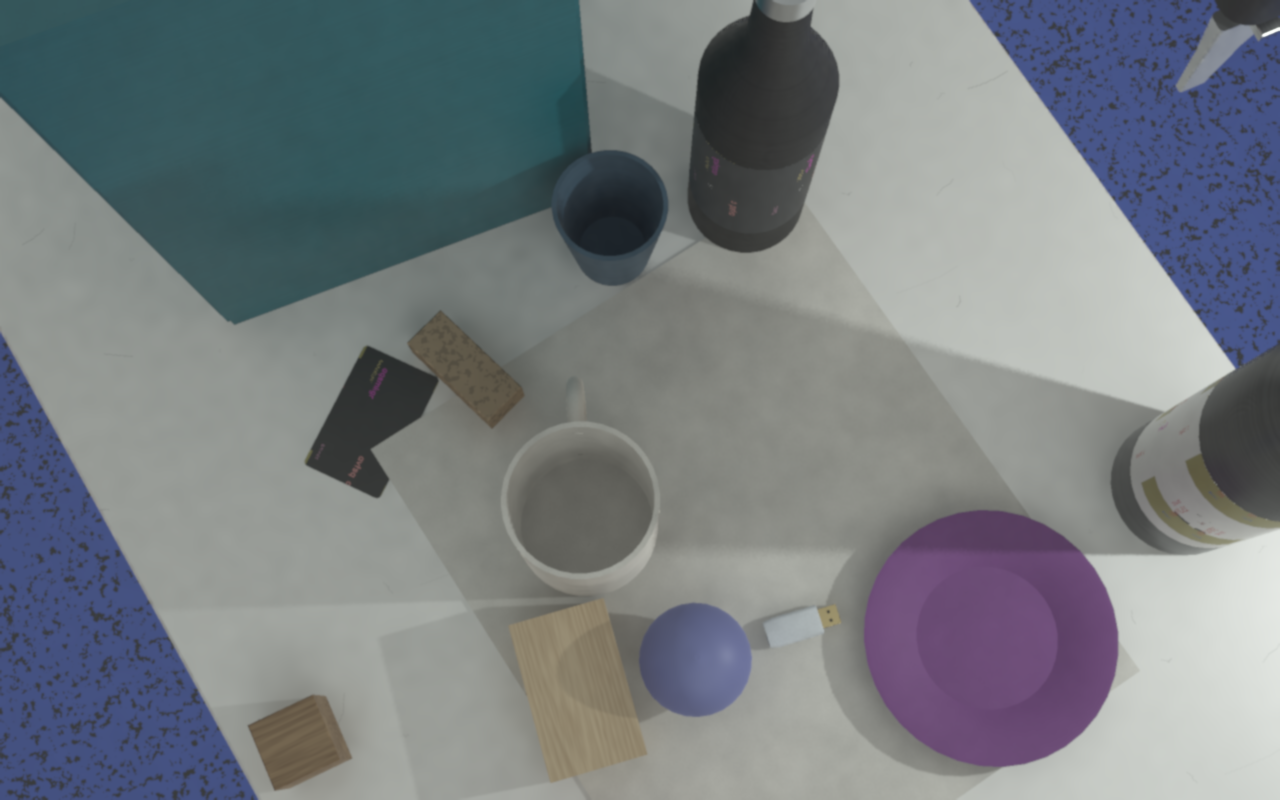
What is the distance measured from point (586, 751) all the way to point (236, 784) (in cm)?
89.4

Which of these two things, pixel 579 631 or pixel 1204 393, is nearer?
pixel 1204 393

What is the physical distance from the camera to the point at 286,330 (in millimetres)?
982

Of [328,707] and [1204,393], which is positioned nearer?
[1204,393]

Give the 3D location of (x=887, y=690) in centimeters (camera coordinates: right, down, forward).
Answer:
(14.9, 17.4, 91.8)

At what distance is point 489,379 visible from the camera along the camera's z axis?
94.5cm

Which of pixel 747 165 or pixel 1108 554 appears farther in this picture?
pixel 1108 554

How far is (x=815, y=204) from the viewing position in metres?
1.000

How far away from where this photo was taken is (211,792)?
165.8 cm

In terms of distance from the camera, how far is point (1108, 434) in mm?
967

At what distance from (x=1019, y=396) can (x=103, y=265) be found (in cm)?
59.6

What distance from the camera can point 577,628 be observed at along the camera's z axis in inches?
35.70

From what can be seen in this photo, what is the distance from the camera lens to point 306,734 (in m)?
0.888

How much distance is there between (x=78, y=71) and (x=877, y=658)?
55.7 cm

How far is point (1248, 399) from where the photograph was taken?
745mm

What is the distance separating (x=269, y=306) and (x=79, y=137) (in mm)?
298

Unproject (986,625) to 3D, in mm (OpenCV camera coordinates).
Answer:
(212, 138, 937)
